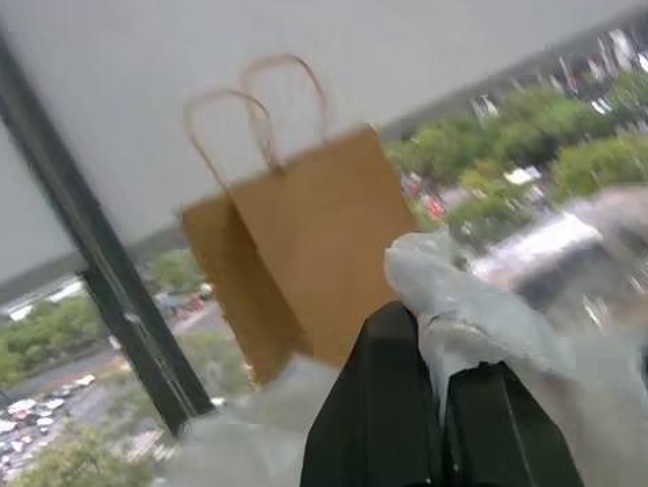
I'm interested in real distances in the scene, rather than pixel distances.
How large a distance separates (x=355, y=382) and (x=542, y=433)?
0.93 inches

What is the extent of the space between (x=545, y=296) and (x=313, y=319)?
0.216 meters

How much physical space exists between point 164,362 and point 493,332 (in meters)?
0.616

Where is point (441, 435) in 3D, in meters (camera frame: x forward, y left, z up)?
(0.064, -0.014, -0.024)

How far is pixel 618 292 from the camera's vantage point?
1.350 ft

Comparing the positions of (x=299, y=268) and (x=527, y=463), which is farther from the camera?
(x=299, y=268)

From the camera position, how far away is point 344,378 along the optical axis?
2.86 inches

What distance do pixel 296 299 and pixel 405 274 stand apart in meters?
0.310

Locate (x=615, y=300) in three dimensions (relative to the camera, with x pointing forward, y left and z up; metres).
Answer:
(0.413, -0.234, -0.046)

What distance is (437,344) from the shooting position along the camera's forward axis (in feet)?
0.230

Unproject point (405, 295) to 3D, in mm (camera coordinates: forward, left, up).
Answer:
(82, -13, -8)

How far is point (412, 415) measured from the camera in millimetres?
62

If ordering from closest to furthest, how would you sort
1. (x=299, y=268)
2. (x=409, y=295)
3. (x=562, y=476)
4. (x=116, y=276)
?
(x=562, y=476)
(x=409, y=295)
(x=299, y=268)
(x=116, y=276)

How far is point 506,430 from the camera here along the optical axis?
0.061 m

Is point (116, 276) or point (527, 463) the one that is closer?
point (527, 463)

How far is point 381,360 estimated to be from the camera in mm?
70

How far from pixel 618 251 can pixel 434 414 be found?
1.434 feet

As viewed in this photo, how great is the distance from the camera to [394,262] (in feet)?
0.287

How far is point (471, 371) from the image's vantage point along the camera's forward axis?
0.222ft

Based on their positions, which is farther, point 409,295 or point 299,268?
point 299,268

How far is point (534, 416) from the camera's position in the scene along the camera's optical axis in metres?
0.062

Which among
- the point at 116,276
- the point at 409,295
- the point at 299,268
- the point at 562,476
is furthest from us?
the point at 116,276
